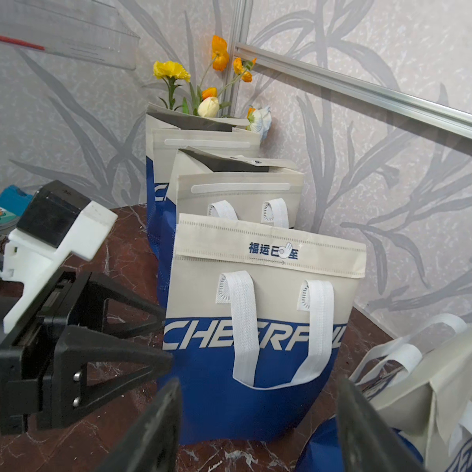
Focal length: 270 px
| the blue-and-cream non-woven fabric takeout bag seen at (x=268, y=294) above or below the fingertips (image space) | Above. |
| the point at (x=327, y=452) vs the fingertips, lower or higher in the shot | Lower. |
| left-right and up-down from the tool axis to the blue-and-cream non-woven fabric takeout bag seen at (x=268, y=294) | 0.008 m to the right, then 0.067 m down. |
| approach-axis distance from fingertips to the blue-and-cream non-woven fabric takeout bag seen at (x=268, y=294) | 0.138 m. |
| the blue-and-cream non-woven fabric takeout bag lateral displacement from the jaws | 0.008 m to the right. |
